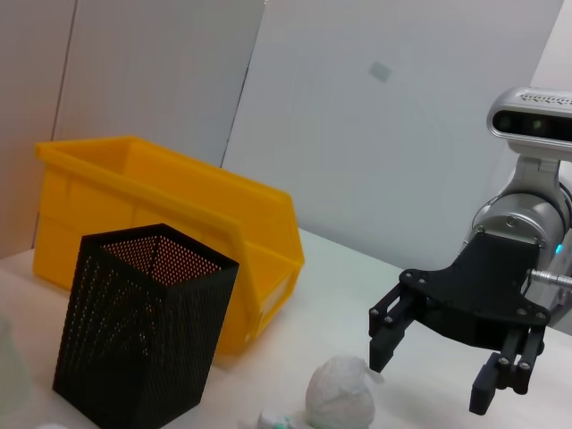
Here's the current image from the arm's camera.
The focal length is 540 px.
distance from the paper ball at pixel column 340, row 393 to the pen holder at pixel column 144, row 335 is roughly 143 millimeters
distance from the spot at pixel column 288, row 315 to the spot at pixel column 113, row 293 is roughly 270 millimeters
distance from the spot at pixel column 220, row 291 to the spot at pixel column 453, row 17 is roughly 601 millimeters
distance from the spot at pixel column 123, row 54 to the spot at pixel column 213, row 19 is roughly 180 millimeters
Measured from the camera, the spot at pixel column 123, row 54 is 553 millimeters away.
